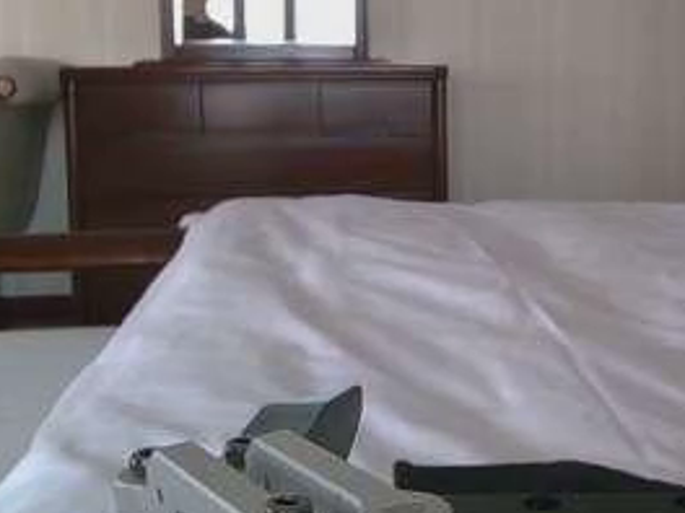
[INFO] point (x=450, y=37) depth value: 12.2 ft
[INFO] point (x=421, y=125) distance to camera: 10.8 ft
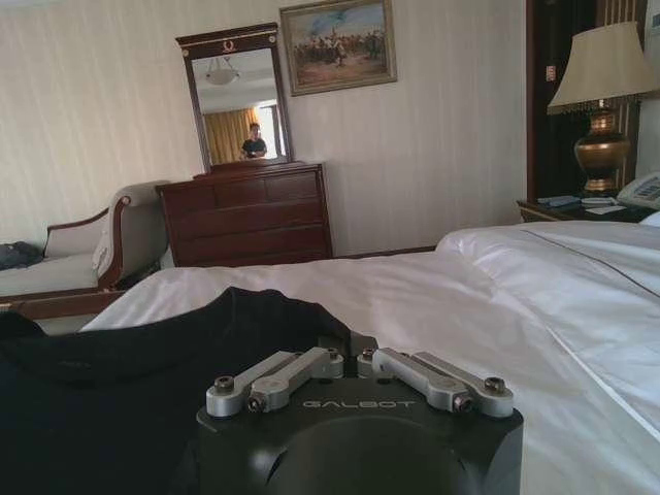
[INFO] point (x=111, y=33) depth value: 9.9 ft
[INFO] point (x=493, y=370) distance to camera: 2.0 ft
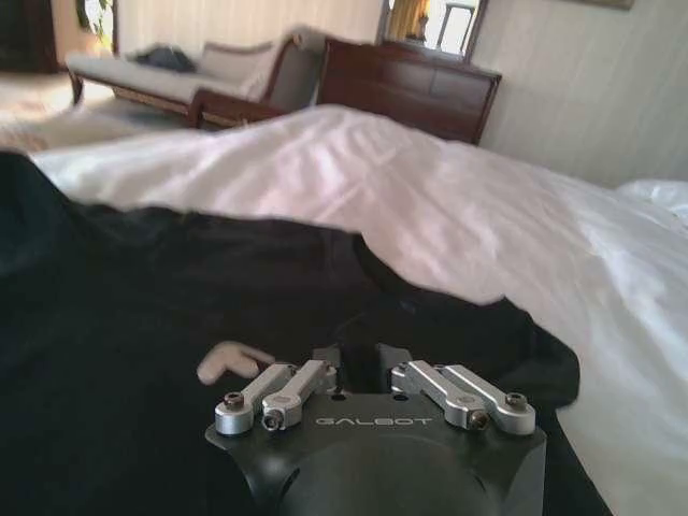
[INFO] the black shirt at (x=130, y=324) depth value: 0.9 ft
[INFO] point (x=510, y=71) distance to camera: 9.7 ft
